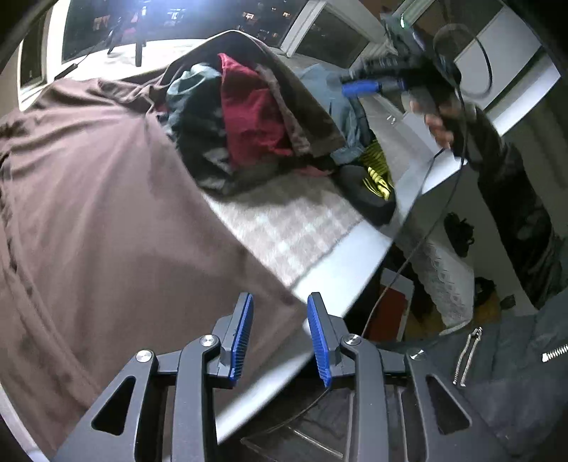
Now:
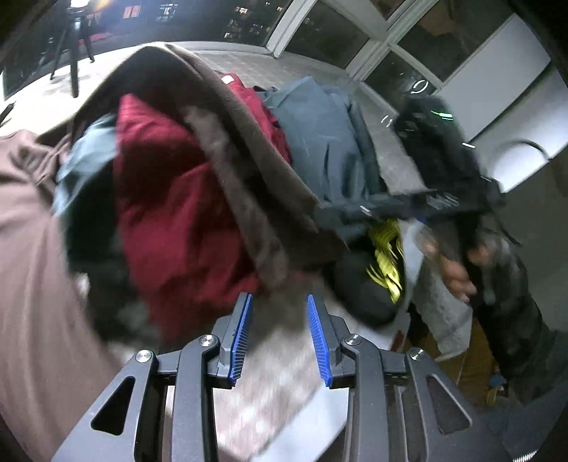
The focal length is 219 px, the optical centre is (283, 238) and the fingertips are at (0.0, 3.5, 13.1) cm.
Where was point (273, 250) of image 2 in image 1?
[301, 135]
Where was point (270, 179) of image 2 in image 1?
[300, 96]
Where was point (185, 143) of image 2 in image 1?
[257, 77]
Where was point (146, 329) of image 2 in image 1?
[222, 163]
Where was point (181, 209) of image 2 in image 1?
[255, 103]
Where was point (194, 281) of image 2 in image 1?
[260, 135]
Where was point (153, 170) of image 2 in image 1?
[241, 84]
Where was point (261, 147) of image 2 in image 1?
[296, 81]
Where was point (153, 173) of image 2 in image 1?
[241, 86]
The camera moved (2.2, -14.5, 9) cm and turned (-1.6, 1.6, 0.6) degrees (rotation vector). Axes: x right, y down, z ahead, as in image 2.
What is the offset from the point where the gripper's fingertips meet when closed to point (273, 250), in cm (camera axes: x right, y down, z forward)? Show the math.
In image 1: (301, 135)
Lens distortion: too large to triangulate
Estimated depth ~ 16.0 cm
Right of the camera = (x - centre x) * depth / focal length = (273 - 283) * 16.0 / 219 = -0.7 cm
Down from the camera = (y - centre y) * depth / focal length = (250 - 238) * 16.0 / 219 = 0.9 cm
From the fingertips = (right, down, depth) - fingertips = (-0.7, 0.9, 16.0) - (0.0, 3.5, 13.1) = (-0.7, -2.6, 2.9) cm
Would the fingertips close on that exact spot? no
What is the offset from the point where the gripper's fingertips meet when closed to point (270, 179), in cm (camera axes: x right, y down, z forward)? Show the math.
In image 1: (300, 96)
Lens distortion: too large to triangulate
Estimated depth ~ 14.3 cm
Right of the camera ~ -0.8 cm
Down from the camera ~ -4.0 cm
From the fingertips = (right, down, depth) - fingertips = (-0.8, -4.0, 14.3) - (0.0, 3.5, 13.1) = (-0.8, -7.5, 1.2) cm
Would the fingertips close on that exact spot? no
